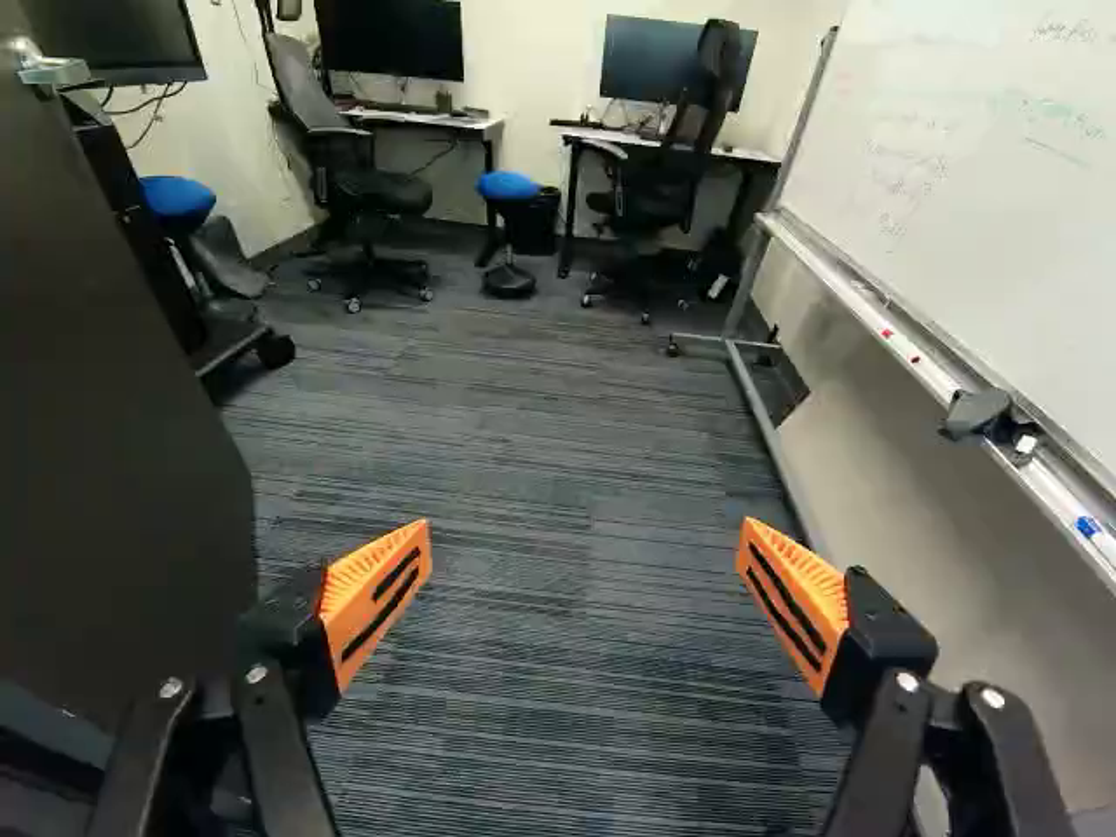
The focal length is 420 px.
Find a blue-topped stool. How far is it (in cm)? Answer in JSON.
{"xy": [525, 204], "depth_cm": 221.3}
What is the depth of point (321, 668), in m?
0.12
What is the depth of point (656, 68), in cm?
226.6
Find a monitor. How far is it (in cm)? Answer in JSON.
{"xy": [370, 35], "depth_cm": 227.3}
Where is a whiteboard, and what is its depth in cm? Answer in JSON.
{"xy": [954, 164], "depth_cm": 82.3}
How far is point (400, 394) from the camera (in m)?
1.65
